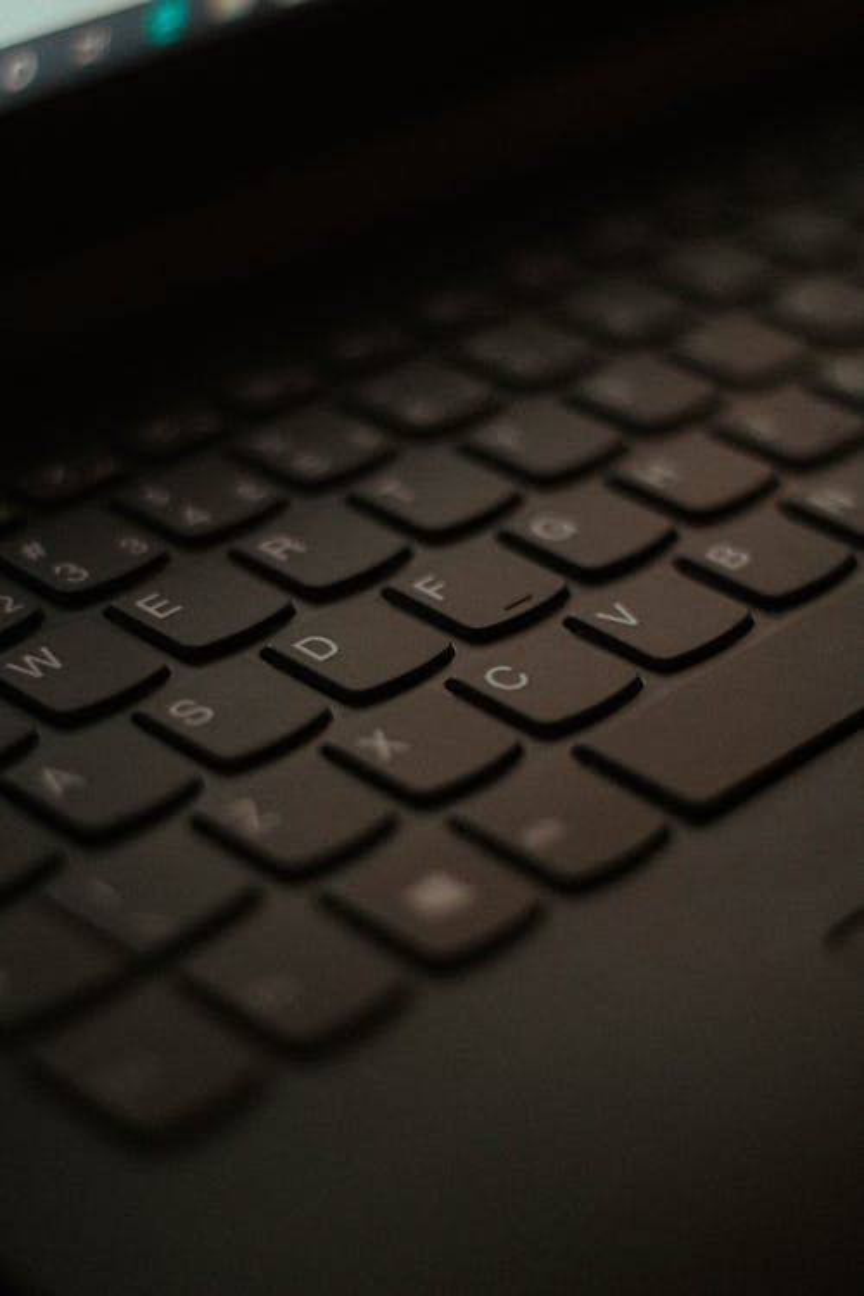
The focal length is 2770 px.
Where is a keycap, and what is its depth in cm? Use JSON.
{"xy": [154, 1065], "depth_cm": 24.2}
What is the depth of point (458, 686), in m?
0.291
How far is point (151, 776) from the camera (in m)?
0.276
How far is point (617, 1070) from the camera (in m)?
0.248
